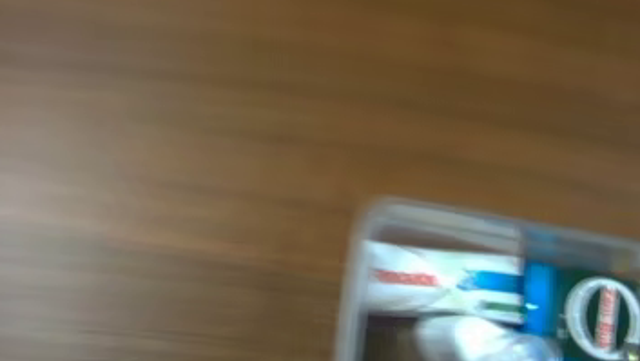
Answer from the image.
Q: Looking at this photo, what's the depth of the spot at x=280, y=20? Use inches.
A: 20.4
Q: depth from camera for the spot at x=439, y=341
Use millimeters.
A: 414
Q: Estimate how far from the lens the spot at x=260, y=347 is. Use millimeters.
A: 433
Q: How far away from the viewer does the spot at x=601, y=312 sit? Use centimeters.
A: 39.6
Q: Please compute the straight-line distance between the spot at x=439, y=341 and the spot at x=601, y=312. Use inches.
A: 4.4
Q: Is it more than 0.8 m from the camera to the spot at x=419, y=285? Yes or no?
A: No
